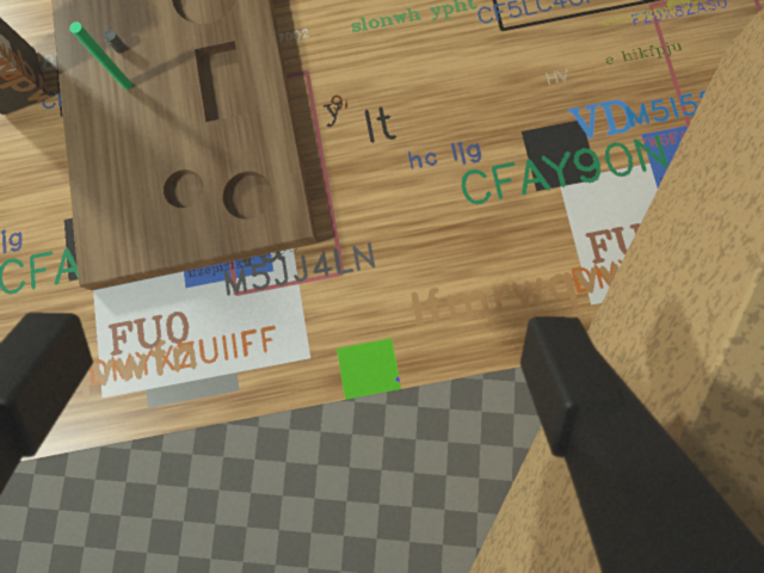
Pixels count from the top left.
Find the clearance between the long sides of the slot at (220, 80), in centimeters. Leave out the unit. 1.7
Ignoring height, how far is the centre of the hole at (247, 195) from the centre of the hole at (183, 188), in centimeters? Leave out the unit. 2.6
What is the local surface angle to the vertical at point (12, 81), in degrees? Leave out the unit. 0
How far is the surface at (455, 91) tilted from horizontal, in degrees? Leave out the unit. 0
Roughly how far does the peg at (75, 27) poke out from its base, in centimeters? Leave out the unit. 3.8
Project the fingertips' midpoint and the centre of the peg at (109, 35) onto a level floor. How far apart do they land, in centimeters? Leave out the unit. 16.9
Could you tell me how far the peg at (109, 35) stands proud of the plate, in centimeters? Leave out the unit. 0.9
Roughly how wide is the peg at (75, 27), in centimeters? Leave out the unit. 0.4
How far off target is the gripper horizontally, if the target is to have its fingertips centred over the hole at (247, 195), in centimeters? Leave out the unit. 8.1
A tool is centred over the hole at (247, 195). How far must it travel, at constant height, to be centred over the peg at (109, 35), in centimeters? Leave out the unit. 8.8
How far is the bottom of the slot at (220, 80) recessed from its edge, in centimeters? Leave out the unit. 0.6
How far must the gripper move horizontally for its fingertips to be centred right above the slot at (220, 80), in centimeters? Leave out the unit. 13.2
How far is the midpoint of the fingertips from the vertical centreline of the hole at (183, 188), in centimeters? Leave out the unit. 10.0
